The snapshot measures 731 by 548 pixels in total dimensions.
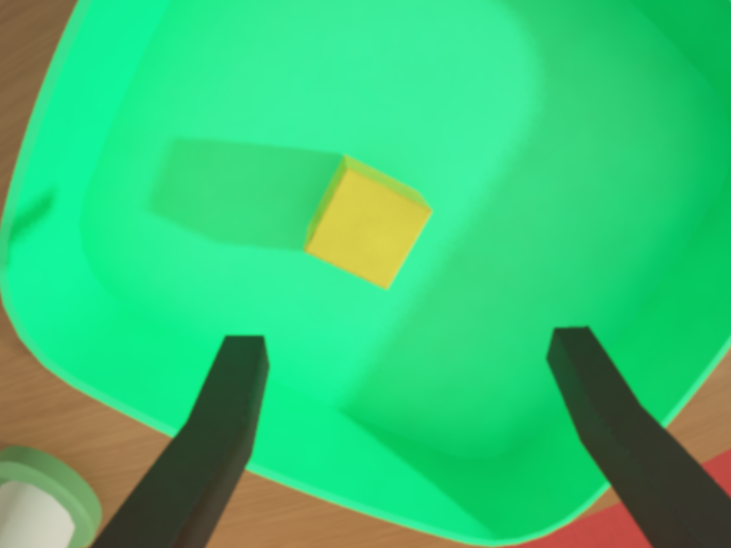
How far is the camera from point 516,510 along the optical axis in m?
0.227

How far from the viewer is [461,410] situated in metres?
0.253

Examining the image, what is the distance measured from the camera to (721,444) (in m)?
0.292

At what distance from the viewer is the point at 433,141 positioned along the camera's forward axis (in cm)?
20.0

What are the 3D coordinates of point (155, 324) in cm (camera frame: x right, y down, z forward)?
(-10.3, 2.4, 22.2)

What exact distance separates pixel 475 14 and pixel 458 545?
32.7 centimetres

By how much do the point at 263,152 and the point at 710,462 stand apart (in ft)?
2.230

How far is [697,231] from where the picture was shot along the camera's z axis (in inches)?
8.62

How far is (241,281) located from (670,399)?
0.683ft

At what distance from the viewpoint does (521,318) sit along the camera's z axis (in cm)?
23.4

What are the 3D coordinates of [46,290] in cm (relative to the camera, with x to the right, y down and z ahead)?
(-13.3, 0.6, 17.3)

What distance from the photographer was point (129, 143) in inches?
7.52

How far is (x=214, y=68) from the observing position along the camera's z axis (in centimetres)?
18.2

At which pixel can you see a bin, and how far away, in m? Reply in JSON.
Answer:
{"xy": [464, 91], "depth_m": 0.192}

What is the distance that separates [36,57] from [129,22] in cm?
7.1

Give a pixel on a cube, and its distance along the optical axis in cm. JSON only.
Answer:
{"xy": [366, 223], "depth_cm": 17.5}
